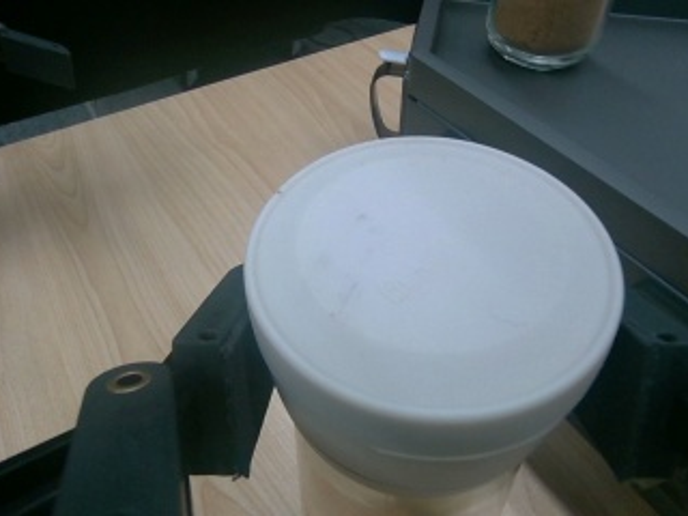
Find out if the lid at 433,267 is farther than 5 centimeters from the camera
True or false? true
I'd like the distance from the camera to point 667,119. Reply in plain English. I'd estimate 23.8 centimeters.
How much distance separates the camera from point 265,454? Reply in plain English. About 26.1 centimeters from the camera.
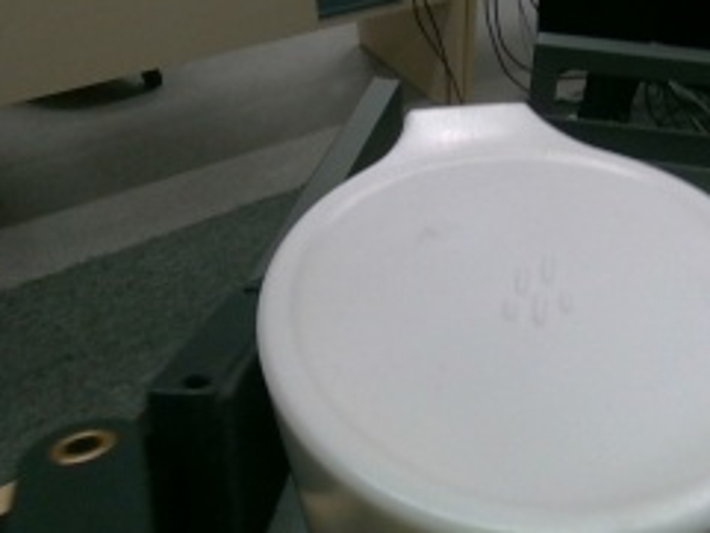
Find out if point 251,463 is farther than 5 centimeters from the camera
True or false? true
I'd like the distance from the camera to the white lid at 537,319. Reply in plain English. I'd estimate 7.5 centimeters.
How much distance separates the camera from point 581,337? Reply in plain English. About 7.2 centimeters from the camera.
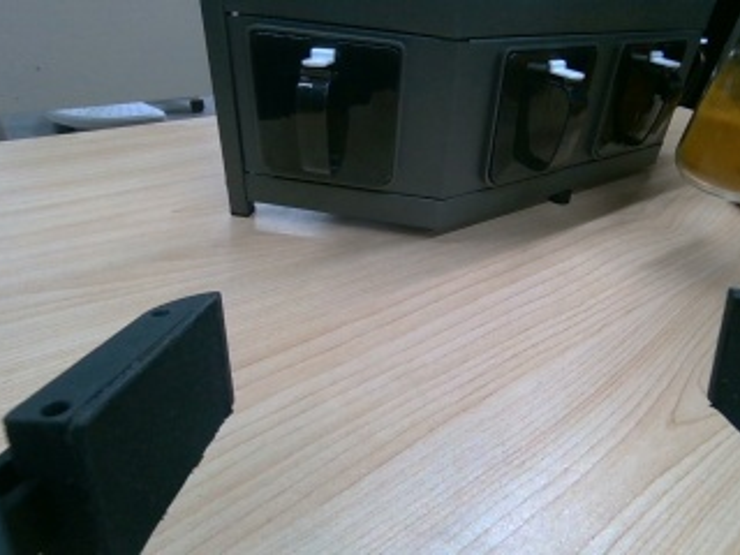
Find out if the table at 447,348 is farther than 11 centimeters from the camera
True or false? true
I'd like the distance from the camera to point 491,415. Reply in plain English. I'd estimate 21.1 centimeters.
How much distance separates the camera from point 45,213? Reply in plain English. About 36.0 centimeters from the camera.
